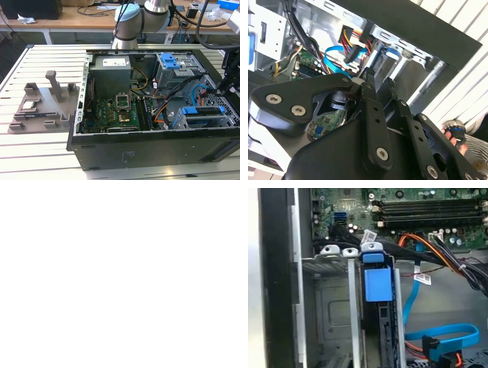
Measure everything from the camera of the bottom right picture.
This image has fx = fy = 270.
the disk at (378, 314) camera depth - 8.7 inches.
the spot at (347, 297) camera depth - 14.6 inches.
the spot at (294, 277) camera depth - 8.1 inches.
